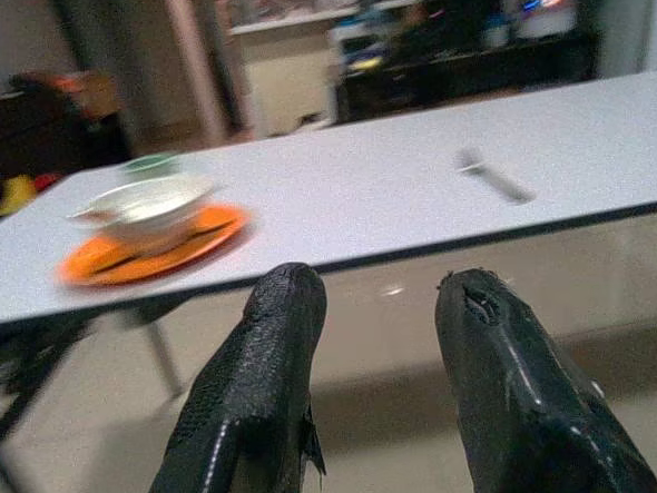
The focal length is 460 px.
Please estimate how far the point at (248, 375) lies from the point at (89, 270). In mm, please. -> 511 mm
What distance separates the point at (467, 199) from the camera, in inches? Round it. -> 20 in
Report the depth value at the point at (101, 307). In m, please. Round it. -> 0.46 m
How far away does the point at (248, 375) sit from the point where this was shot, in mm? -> 62 mm
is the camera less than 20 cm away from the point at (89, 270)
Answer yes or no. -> no
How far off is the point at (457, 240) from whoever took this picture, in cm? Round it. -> 45 cm
